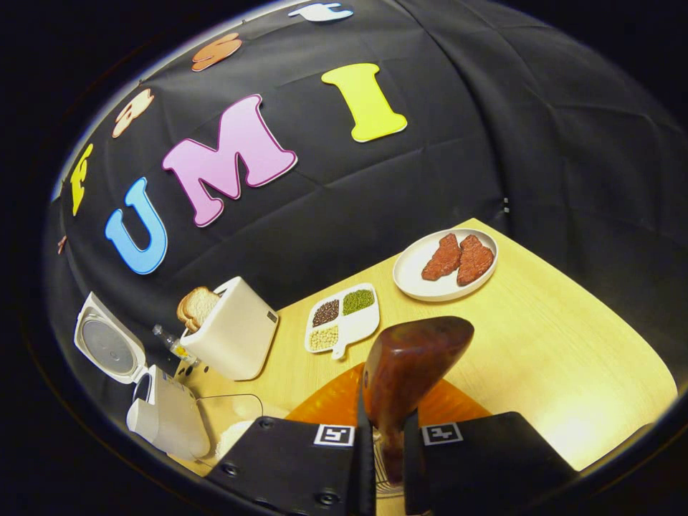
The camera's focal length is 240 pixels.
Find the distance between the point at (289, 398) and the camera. It's roughly 30.9 centimetres from the lens.
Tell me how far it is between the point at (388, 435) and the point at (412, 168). 65.4 centimetres or so.
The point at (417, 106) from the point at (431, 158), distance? Roughly 19.4 centimetres.
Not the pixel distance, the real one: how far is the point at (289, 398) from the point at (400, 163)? I'd say 66.7 centimetres.
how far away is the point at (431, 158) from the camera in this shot The camera is 57.1 centimetres from the point at (431, 158).
